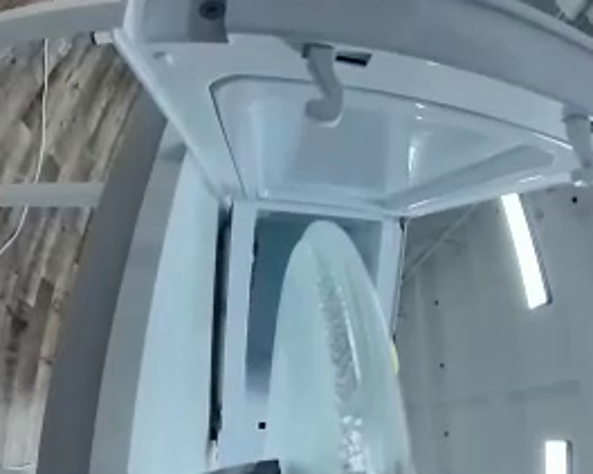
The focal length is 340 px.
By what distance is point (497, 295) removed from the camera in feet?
11.295

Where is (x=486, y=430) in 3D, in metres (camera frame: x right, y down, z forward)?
(2.128, 2.068, 3.074)

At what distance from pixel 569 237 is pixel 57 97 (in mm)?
3648

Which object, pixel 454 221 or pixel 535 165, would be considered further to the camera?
pixel 454 221

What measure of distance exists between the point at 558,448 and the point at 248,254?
2547 millimetres

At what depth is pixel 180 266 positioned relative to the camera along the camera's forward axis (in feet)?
0.832

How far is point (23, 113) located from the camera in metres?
0.852

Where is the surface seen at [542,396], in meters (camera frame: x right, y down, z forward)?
(2.333, 1.418, 2.547)

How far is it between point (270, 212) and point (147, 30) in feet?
1.129

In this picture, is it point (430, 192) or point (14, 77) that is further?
point (14, 77)

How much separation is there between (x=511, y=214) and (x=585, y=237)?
724 mm

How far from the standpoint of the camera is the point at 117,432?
0.142 metres

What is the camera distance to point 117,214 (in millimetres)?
223

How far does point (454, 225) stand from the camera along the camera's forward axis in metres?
4.219

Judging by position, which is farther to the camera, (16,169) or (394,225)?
(16,169)

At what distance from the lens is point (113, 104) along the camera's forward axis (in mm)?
1404

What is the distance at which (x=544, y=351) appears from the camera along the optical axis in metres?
2.650

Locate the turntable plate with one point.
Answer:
(347,457)
